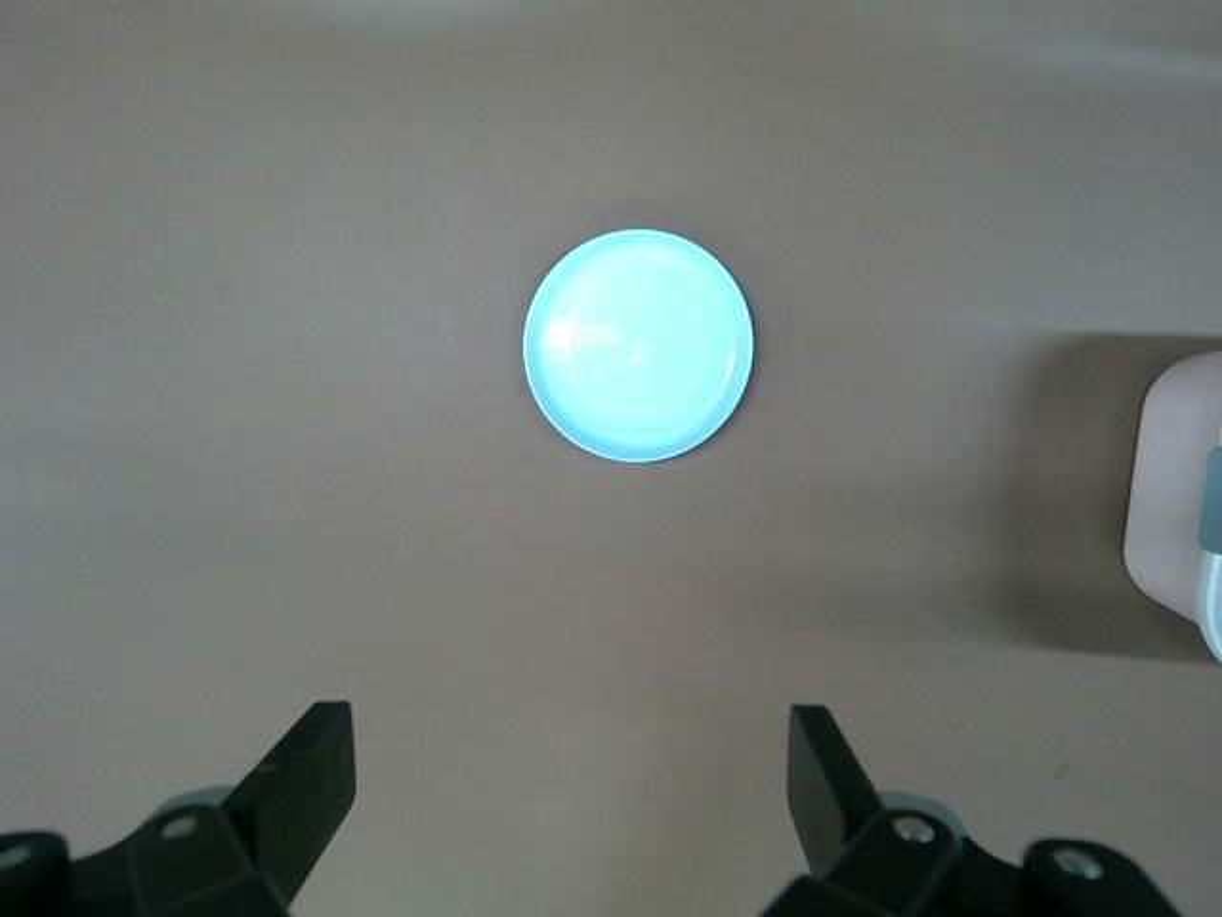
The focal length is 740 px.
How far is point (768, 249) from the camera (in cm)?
59.9
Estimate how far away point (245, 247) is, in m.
0.642
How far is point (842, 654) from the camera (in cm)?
62.3
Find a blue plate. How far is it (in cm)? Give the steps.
Position in the image: (640, 344)
Opposite edges: (639, 230), (639, 463)
Size in the image = 463 − 230 = 233 px
Physical size ≈ 18.8 cm
Depth = focal length × physical size / size in the image = 740 × 18.8 / 233 = 59.7 cm
